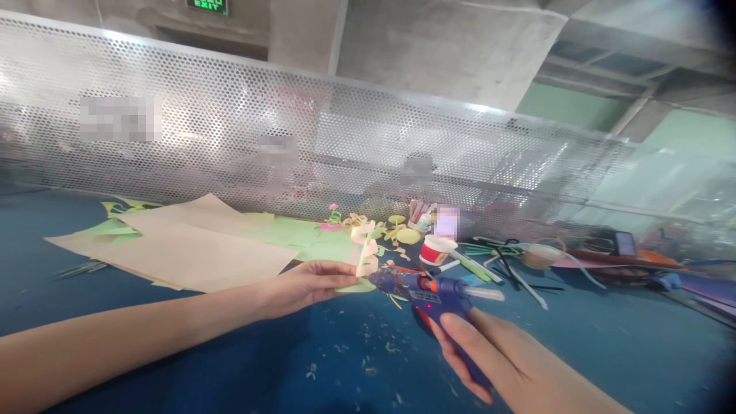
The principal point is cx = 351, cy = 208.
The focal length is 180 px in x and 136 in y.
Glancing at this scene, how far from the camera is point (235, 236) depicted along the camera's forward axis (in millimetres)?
397

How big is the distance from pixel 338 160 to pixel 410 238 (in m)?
0.99

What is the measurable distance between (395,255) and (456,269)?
152 millimetres

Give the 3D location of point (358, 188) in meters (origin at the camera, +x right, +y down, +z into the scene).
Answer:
(0.054, -0.197, 1.318)

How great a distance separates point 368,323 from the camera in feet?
0.82

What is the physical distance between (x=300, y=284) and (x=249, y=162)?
1407 mm

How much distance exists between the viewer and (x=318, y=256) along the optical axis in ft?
1.26

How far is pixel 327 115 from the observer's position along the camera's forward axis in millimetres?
1210

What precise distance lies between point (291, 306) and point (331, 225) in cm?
34.7

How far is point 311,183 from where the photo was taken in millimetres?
1280

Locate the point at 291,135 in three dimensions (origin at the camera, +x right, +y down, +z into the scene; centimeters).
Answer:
(-40.3, -66.2, 122.5)

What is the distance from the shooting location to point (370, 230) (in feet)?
0.83

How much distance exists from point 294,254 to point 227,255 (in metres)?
0.12

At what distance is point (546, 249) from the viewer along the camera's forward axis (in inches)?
19.70

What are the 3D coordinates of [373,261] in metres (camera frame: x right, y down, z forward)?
(0.030, 0.095, 0.247)

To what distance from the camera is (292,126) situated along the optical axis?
119.4 cm

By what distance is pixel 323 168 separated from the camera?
1287mm
